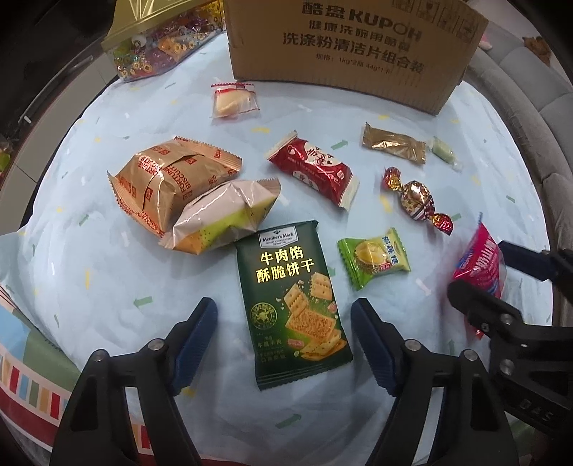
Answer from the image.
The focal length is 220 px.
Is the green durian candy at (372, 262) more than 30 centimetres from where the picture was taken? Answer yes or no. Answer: no
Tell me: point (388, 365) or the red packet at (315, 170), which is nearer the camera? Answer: point (388, 365)
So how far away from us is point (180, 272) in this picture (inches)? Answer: 4.9 inches
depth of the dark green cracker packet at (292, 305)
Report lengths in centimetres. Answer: 10.9 centimetres
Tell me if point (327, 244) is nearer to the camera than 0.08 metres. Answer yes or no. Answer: no
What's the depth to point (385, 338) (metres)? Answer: 0.079 metres
